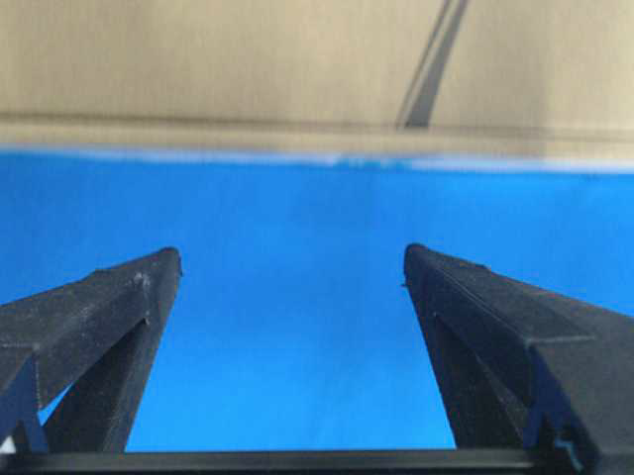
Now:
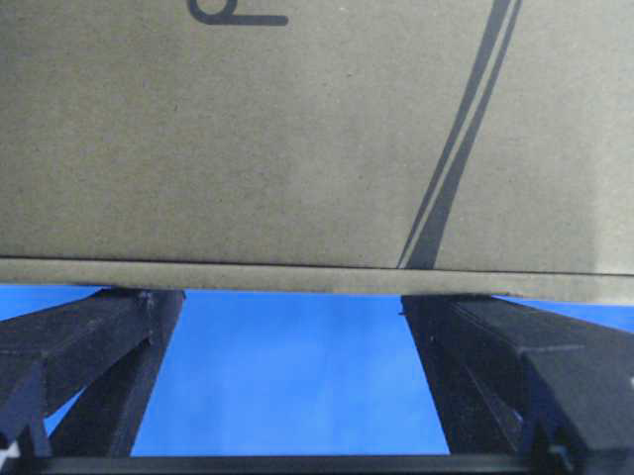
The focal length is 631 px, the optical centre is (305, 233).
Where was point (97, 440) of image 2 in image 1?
on the gripper
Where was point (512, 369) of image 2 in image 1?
on the gripper
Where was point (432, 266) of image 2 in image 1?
moved
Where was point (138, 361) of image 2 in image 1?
on the gripper
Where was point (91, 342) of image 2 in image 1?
on the gripper
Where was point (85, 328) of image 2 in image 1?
on the gripper
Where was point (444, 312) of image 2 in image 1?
on the gripper
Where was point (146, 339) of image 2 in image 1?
on the gripper
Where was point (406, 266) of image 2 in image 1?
moved
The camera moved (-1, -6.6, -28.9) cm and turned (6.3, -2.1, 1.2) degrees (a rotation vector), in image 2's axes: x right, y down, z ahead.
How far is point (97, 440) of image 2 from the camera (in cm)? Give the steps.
In image 1: it moves with the camera, so can't triangulate
Depth by eye ≈ 12.3 cm
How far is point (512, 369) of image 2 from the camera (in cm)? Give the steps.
In image 1: it moves with the camera, so can't triangulate
Depth by eye ≈ 9.4 cm
